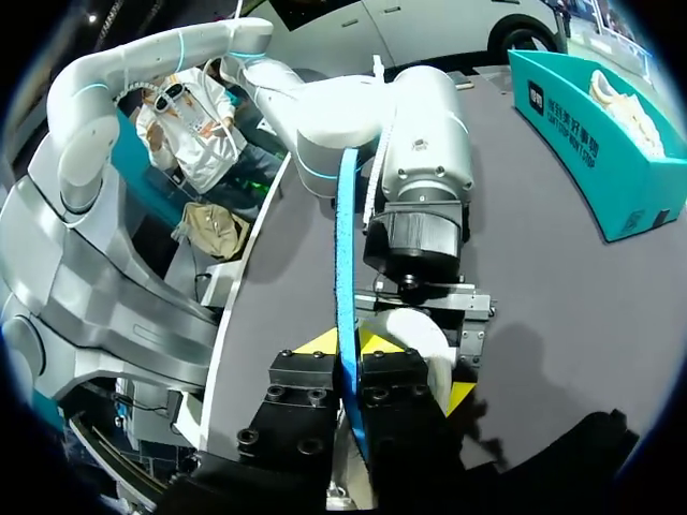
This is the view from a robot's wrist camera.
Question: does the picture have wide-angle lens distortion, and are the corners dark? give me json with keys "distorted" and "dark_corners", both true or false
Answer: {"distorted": true, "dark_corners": true}

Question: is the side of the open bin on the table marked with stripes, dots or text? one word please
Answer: text

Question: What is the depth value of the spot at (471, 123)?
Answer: 36.8 cm

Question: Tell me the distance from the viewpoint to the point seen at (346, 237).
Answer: 9.7 cm

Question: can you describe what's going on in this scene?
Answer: a white robot with jointed arms is working at a grey table, and the black gripper in front is holding a thin blue strip. a teal bin with something pale inside sits on the table. someone in a white jacket is off to the side, and there's a white car in the background.

